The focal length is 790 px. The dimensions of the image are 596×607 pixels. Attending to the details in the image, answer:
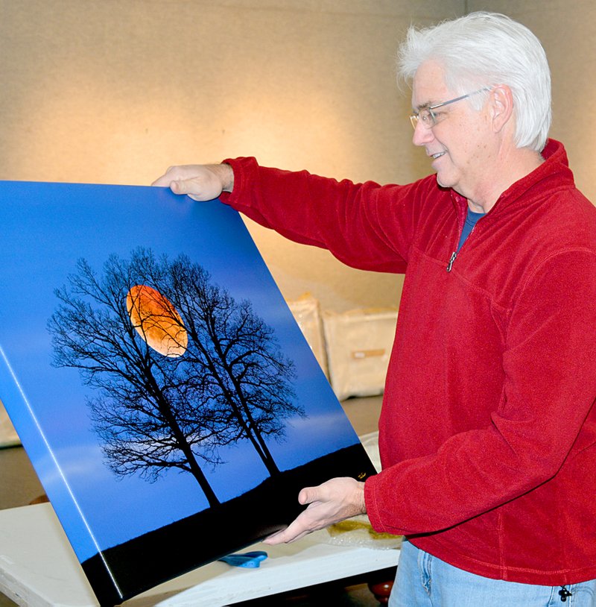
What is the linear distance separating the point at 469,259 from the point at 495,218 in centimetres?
7

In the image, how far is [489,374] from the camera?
3.84ft

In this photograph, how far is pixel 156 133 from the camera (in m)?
5.03

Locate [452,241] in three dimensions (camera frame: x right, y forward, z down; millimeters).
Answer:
(250, 1286, -101)

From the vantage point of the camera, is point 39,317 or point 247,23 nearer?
point 39,317

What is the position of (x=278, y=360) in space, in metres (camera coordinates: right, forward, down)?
(-0.04, 1.48, 0.11)

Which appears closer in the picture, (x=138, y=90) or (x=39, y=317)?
(x=39, y=317)

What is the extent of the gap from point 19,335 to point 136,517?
290 millimetres

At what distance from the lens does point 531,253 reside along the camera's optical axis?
3.58ft

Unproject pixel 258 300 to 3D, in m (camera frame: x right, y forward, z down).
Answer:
(-0.08, 1.52, 0.00)

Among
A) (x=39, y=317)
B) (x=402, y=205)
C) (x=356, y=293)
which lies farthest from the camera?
(x=356, y=293)

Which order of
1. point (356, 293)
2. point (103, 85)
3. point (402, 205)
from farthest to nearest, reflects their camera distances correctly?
point (356, 293)
point (103, 85)
point (402, 205)

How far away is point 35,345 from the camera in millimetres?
1072

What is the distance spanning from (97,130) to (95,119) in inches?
2.6

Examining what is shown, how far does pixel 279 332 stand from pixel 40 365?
0.56m

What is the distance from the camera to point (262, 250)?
543 cm

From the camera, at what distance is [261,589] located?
155 centimetres

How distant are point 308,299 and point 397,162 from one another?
1398mm

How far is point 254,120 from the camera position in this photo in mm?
5328

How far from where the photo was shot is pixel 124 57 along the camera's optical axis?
192 inches

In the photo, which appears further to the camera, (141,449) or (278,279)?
(278,279)

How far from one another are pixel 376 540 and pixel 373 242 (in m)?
0.65

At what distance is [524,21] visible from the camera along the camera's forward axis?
5.31 m
